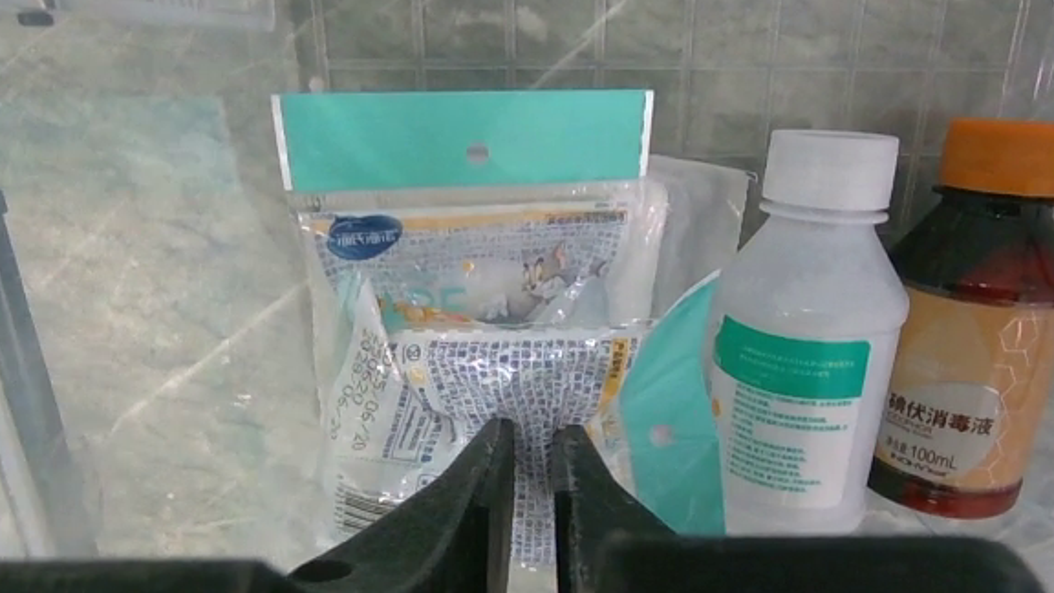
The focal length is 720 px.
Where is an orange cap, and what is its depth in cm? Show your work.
Pixel: (1010, 158)
Edge pixels: (1008, 195), (1014, 122)
Size in the image = √((1014 − 1008)² + (195 − 122)²) = 73 px
Actual size ≈ 1.6 cm
Depth = focal length × actual size / size in the image = 720 × 1.6 / 73 = 15.8 cm
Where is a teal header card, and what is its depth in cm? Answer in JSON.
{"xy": [676, 429], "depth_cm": 15.5}
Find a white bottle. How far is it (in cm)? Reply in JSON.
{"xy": [807, 352], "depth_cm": 16.4}
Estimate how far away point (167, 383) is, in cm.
19.8
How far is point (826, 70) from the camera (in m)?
0.19
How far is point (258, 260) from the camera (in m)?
0.19
